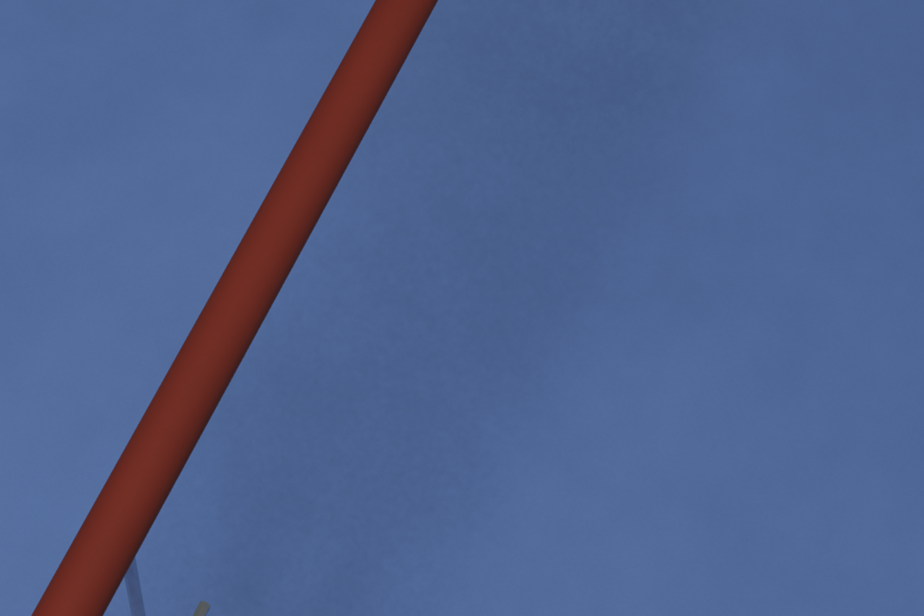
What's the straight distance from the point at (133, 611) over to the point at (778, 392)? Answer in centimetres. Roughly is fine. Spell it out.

twenty-five centimetres

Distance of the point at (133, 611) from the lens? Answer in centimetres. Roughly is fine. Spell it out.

fifty-eight centimetres

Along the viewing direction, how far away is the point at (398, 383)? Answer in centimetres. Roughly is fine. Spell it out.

seventy-six centimetres

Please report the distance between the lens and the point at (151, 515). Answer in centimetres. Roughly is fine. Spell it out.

fifty-four centimetres

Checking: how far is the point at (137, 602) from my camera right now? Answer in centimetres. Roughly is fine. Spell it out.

fifty-seven centimetres

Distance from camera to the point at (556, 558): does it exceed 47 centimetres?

yes

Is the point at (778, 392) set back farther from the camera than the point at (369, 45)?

yes

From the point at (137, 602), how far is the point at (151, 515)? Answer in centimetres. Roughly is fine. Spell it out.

four centimetres

